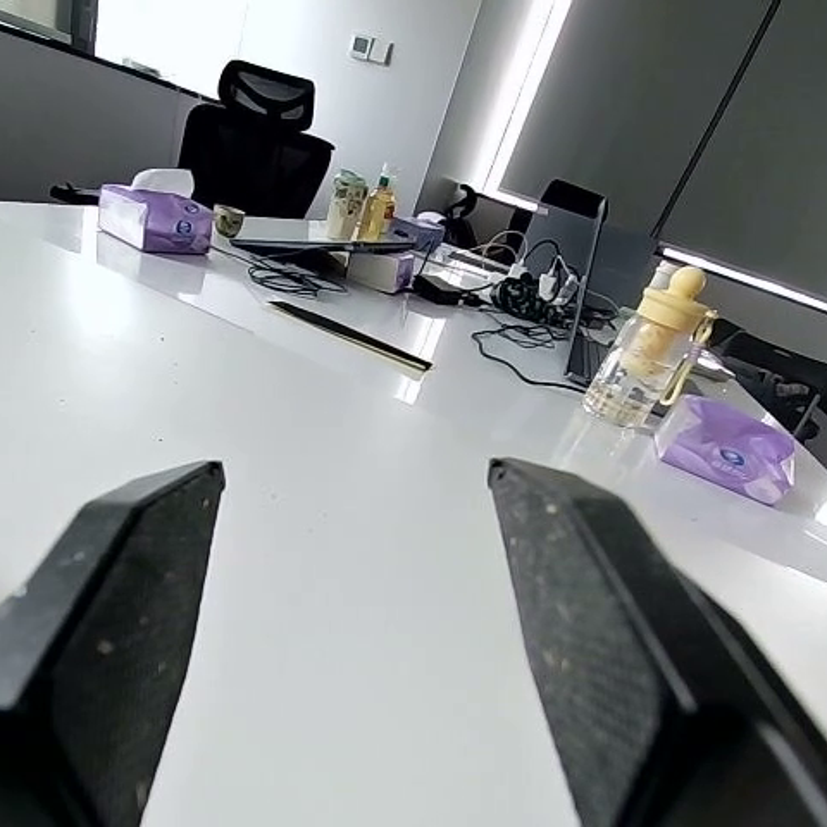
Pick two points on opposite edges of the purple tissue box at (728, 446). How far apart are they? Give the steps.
Physical span ~ 8.3 cm
Edge pixels: (714, 481), (742, 414)
Apparent span = sqrt((742 - 714)**2 + (481 - 414)**2) = 73 px
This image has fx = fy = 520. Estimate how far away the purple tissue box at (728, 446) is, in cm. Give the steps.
Depth = focal length * physical span / apparent span = 520 * 8.3 / 73 = 59.1 cm
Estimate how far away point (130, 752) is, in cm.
6.8
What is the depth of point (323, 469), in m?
0.353
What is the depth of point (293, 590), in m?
0.253
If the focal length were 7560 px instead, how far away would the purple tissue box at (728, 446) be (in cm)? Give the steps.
Depth = focal length * physical span / apparent span = 7560 * 8.3 / 73 = 859.6 cm
